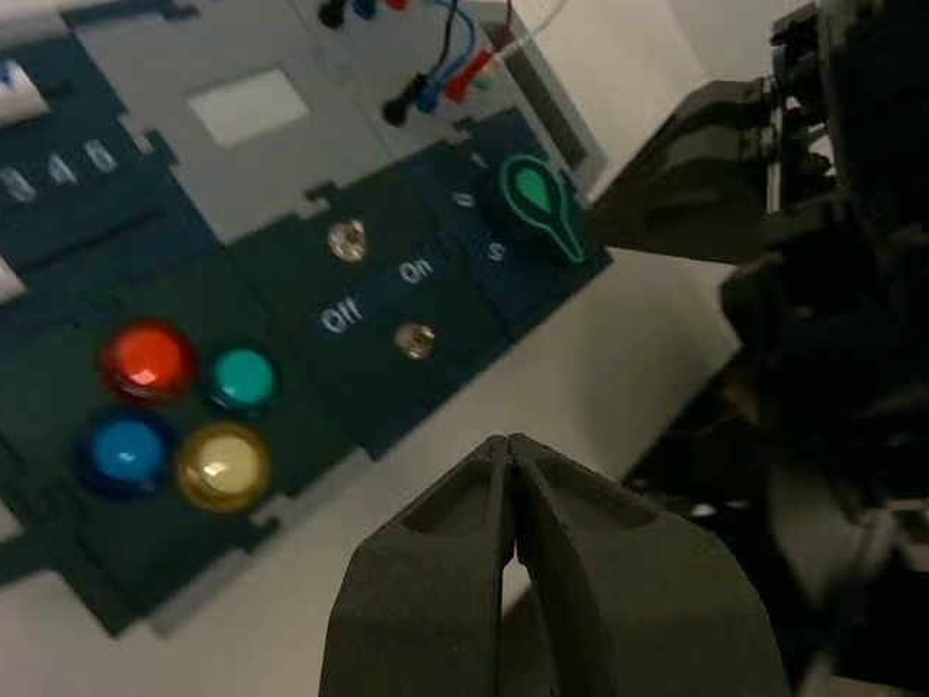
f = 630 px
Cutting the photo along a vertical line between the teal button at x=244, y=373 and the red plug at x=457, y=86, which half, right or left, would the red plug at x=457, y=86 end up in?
Right.
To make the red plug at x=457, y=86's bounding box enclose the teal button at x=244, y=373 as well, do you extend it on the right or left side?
Left.
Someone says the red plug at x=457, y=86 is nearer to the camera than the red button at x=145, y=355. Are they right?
No.
